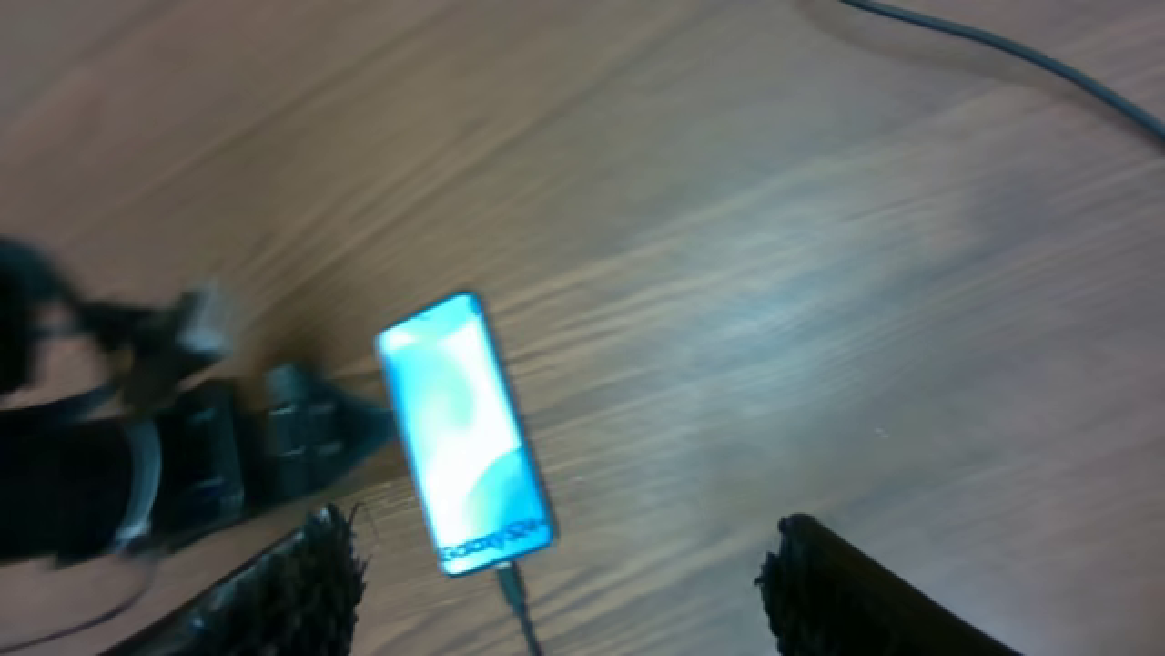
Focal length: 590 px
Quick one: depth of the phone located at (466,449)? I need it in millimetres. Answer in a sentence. In camera coordinates, the phone located at (466,449) has a depth of 354 millimetres.
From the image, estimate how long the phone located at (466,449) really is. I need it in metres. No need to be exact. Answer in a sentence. Measured end to end, the phone located at (466,449) is approximately 0.16 metres.
